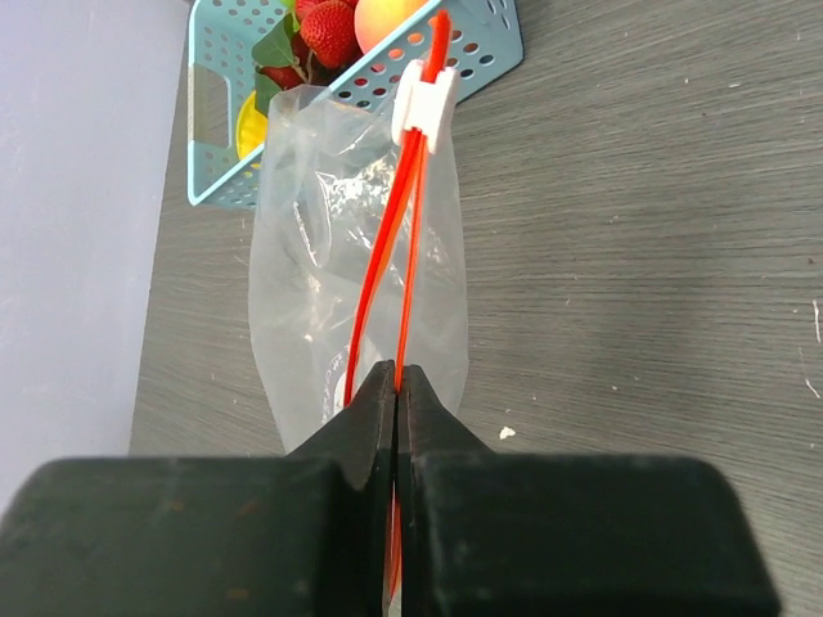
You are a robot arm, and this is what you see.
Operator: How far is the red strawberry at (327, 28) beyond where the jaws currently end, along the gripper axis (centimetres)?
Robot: ~26.6cm.
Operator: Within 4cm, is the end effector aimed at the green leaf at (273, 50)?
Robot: No.
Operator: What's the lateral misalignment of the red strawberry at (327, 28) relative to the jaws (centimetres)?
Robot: 4.8cm to the left.
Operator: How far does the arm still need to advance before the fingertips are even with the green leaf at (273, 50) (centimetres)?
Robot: ~27.5cm.
